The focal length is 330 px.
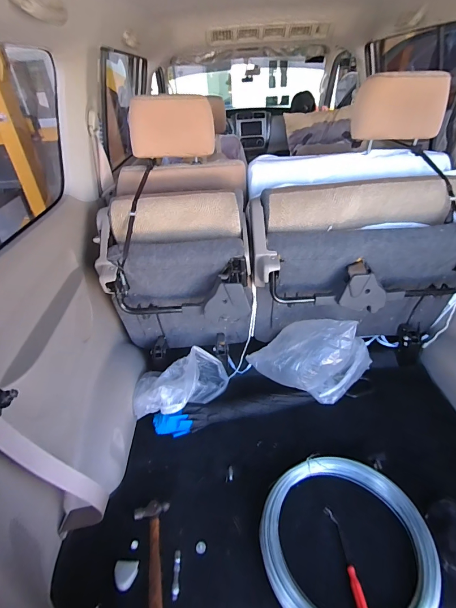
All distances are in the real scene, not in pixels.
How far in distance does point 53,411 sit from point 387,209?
1144 millimetres

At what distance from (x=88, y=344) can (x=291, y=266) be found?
68.6cm

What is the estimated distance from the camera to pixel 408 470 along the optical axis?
1.032m

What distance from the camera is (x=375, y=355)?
1320 mm

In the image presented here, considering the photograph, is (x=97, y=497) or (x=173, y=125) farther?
(x=173, y=125)

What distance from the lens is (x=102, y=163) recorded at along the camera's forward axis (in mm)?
1155

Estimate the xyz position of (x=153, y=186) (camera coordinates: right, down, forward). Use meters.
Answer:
(-0.274, -0.432, 1.202)

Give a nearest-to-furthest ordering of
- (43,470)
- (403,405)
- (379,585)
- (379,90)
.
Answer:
1. (43,470)
2. (379,585)
3. (379,90)
4. (403,405)

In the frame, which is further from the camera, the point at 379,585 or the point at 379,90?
the point at 379,90

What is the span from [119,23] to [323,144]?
1.053 metres

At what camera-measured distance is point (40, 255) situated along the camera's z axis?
2.733 feet

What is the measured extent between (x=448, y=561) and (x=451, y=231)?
884mm

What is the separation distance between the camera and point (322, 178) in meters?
1.160

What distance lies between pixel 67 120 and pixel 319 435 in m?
1.302

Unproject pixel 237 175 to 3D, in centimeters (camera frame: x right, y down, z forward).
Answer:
(3.6, -46.9, 118.8)

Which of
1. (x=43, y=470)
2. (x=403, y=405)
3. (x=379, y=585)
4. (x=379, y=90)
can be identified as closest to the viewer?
(x=43, y=470)

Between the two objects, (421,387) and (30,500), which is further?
(421,387)

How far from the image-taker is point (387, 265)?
41.08 inches

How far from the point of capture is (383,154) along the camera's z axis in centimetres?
111.3

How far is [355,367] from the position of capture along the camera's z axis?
46.25 inches

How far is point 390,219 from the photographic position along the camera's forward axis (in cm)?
106.3

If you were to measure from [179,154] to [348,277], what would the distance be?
2.330 feet

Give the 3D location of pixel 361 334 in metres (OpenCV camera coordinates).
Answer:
(0.547, 0.127, 1.339)
